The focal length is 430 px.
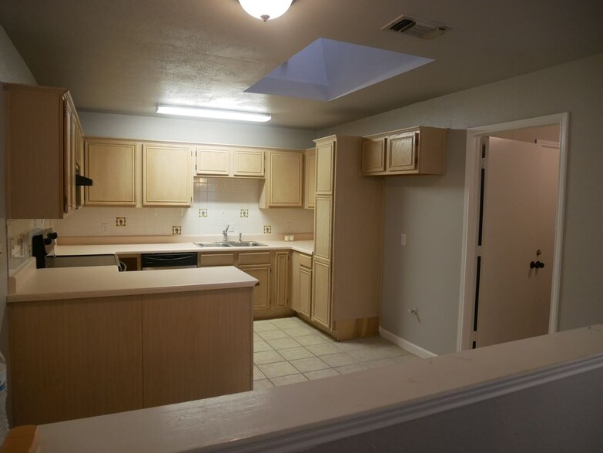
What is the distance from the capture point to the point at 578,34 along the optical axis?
2.35 m

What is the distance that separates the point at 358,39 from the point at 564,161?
5.17 feet

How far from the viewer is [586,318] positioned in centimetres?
271

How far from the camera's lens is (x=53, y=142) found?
2453mm

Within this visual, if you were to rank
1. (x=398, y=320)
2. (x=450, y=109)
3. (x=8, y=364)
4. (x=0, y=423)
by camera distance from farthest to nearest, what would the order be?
1. (x=398, y=320)
2. (x=450, y=109)
3. (x=8, y=364)
4. (x=0, y=423)

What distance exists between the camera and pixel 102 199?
486 centimetres

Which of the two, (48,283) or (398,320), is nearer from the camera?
(48,283)

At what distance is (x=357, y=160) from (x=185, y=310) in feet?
8.08

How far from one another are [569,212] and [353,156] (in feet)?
6.96

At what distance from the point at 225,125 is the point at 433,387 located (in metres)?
4.95

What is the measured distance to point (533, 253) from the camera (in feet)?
12.7

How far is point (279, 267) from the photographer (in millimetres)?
5344

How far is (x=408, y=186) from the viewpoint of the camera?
14.0 ft

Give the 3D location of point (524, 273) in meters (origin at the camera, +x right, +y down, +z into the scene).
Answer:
(1.98, 0.41, 3.83)

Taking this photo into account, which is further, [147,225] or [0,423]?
[147,225]

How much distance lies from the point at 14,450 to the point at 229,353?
7.41 ft

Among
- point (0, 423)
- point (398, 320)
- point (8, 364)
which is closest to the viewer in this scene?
point (0, 423)

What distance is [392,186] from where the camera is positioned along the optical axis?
177 inches

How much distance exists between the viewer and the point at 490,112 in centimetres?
338

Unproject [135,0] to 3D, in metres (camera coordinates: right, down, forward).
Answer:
(-0.80, -1.09, 2.08)

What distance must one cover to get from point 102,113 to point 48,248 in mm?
1995

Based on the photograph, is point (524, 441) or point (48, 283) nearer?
point (524, 441)

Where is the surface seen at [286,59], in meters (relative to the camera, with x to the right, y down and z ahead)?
(-0.10, -1.13, 2.91)
